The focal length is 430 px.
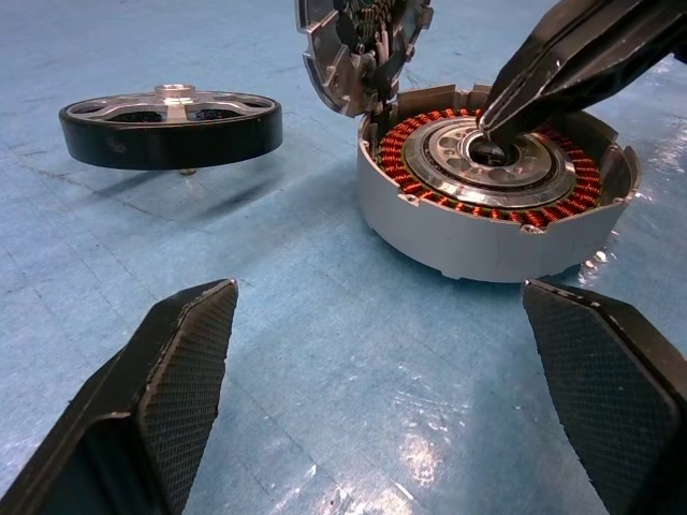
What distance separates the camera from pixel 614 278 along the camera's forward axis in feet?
0.470

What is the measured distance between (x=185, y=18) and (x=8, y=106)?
0.545ft

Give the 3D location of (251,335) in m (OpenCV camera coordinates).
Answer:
(-0.027, 0.021, 0.121)

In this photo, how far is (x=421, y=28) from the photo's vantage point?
0.166 metres

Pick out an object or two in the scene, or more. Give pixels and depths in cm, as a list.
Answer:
- motor housing [494,203]: 12.8 cm
- spoked rotor [173,117]: 14.1 cm

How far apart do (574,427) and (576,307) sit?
24 millimetres

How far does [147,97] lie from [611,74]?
0.160 meters

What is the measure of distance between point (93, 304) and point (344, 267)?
0.079 m

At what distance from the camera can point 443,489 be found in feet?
0.309

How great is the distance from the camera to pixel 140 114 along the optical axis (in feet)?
0.509

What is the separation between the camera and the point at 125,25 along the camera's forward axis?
12.12 inches

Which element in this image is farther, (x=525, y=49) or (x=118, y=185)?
(x=118, y=185)

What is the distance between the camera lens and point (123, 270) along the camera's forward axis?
0.137m

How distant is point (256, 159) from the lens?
18.7cm

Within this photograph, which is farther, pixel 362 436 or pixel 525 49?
pixel 525 49

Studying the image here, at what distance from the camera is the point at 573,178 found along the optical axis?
138 mm

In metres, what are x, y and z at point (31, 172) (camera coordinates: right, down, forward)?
(-0.131, -0.037, 0.173)

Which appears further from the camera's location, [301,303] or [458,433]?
[301,303]
